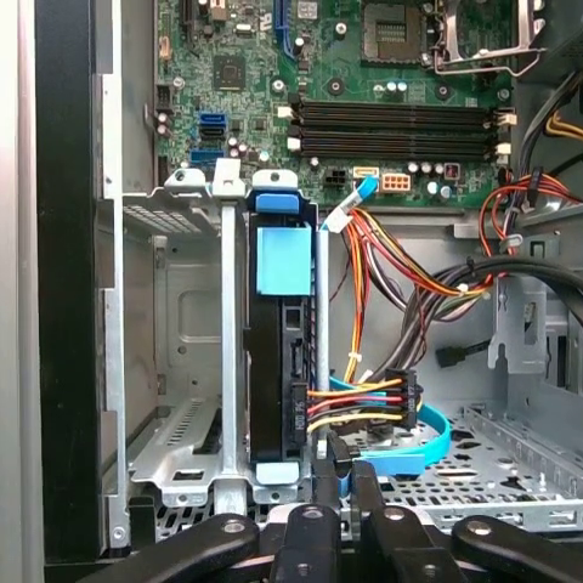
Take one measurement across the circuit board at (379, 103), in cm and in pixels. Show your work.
Physical size ≈ 24.0 cm
Opposite edges: (157, 103), (508, 103)
Size in pixels = 508 - 157 = 351 px
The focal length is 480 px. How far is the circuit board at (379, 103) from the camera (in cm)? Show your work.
Depth = focal length · physical size / size in pixels = 480 · 24.0 / 351 = 32.8 cm
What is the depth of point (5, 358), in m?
0.330
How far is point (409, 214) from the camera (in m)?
0.345
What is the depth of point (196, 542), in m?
0.099
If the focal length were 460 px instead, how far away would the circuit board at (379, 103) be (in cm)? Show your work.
Depth = focal length · physical size / size in pixels = 460 · 24.0 / 351 = 31.5 cm
